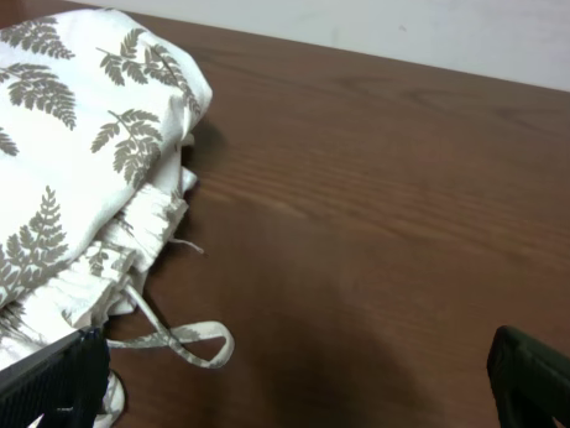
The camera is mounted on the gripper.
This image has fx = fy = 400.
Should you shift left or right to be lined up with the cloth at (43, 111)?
left
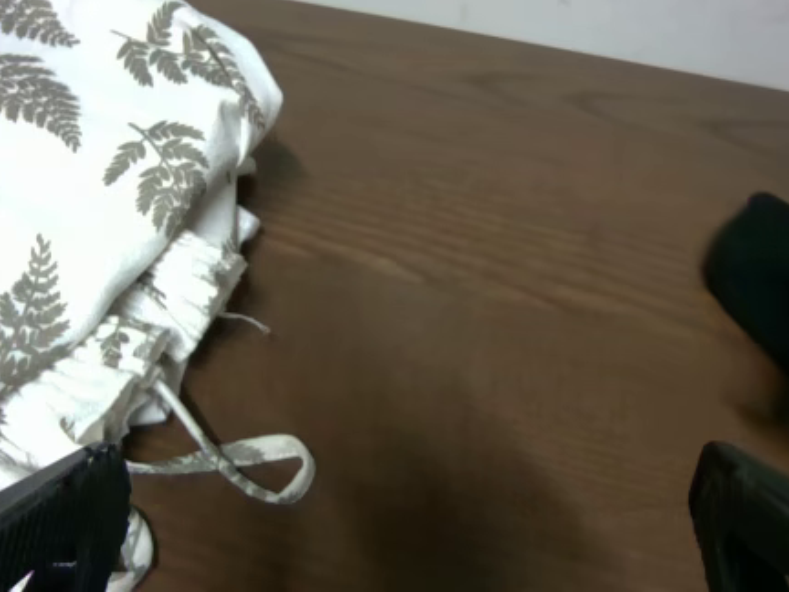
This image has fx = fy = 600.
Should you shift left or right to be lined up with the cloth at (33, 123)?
left
